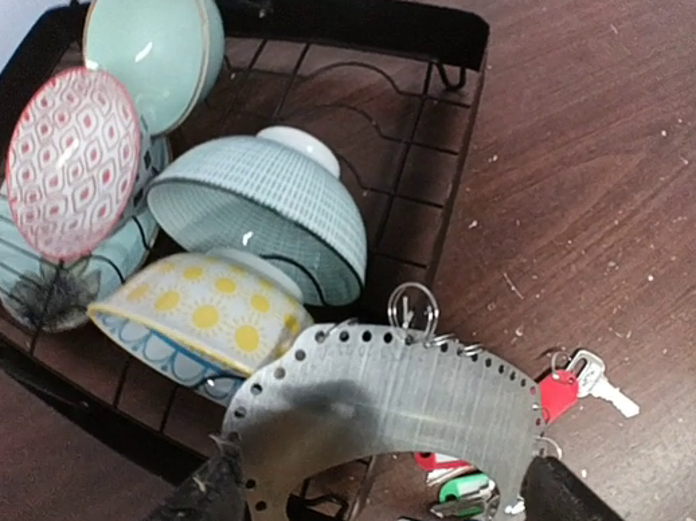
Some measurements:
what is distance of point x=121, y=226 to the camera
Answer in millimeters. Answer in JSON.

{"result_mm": 247}

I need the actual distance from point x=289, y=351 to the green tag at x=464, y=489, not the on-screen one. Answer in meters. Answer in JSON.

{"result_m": 0.142}

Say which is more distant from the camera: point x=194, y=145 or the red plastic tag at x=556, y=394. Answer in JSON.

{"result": "point x=194, y=145"}

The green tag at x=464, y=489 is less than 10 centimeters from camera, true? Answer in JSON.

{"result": false}

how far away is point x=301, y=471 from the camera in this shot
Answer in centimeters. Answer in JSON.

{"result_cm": 14.8}

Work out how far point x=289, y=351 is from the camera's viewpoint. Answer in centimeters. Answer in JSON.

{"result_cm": 15.0}

